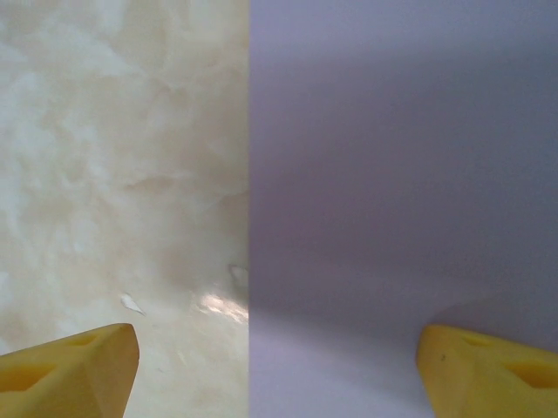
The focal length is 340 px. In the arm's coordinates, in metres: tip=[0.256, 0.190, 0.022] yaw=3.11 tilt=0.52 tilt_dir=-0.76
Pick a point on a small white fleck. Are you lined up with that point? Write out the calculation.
Small white fleck: pixel (128, 302)
Going straight down, the gripper lands at: (298, 322)
Offset right in the picture ~ -0.069 m
Offset up in the picture ~ -0.003 m
Picture right, in the arm's axes = (cos(yaw), sin(yaw)) = (cos(3.11), sin(3.11)) = (-1.000, 0.032)
Picture up, in the arm's axes = (-sin(yaw), cos(yaw)) = (-0.032, -1.000)
Move = offset right * picture right + offset up * picture up = -0.069 * (-1.000, 0.032) + (-0.003) * (-0.032, -1.000) = (0.069, 0.001) m
Target = tip + move = (0.256, 0.190) + (0.069, 0.001) = (0.325, 0.191) m
Length of the move = sqrt(0.069**2 + 0.001**2) = 0.069 m
Lined up (within 0.02 m)? 0.069 >= 0.02, so no
